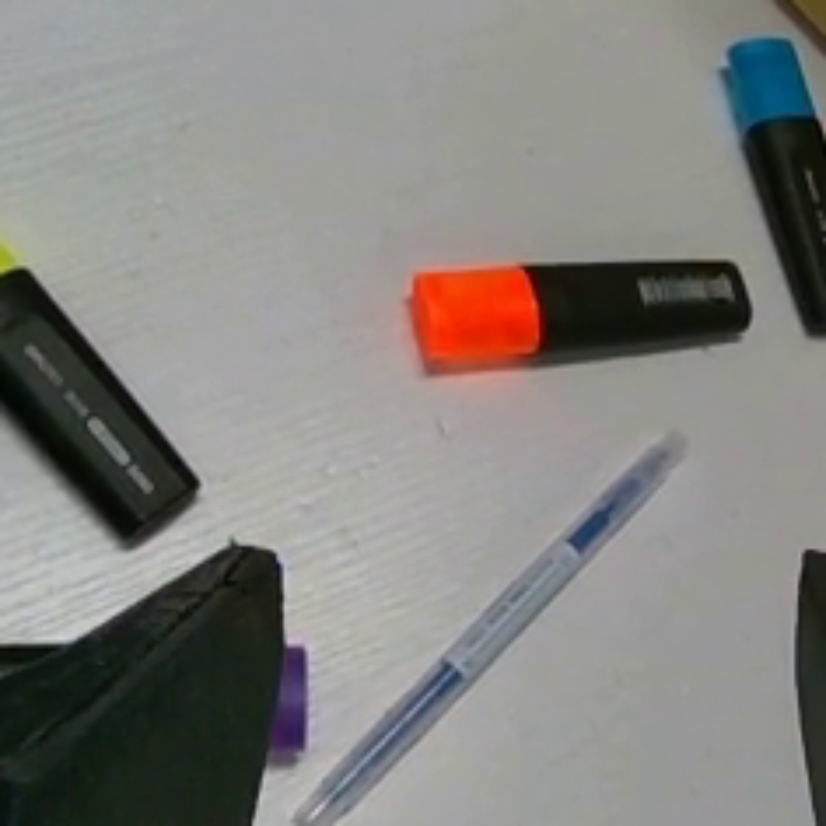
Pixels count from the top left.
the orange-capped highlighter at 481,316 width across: 3 centimetres
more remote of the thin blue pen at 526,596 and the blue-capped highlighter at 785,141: the blue-capped highlighter
